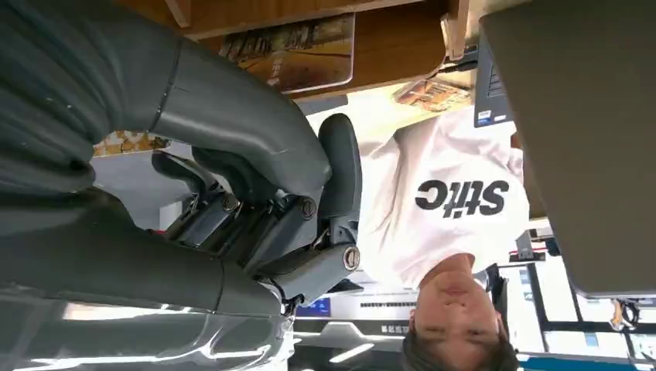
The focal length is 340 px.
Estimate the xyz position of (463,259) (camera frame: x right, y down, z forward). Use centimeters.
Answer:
(25.2, 13.3, 62.1)

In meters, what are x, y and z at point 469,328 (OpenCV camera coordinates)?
(0.218, 0.216, 0.511)

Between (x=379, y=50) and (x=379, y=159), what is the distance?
43.7 centimetres

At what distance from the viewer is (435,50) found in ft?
0.453

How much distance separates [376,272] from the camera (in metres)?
0.652

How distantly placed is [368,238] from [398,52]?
0.509 m

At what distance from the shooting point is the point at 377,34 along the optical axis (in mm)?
145

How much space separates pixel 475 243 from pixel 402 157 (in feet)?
0.728

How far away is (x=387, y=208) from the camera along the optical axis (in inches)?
24.00

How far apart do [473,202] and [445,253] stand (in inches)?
4.21

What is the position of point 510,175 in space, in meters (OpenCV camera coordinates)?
(0.338, -0.023, 0.617)

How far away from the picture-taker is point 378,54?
14.3 centimetres

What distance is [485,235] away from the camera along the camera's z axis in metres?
0.636

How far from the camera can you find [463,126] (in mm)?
574

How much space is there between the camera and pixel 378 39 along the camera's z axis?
14.4 cm

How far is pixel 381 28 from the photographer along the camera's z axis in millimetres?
145

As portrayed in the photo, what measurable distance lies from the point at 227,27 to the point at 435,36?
0.085 m
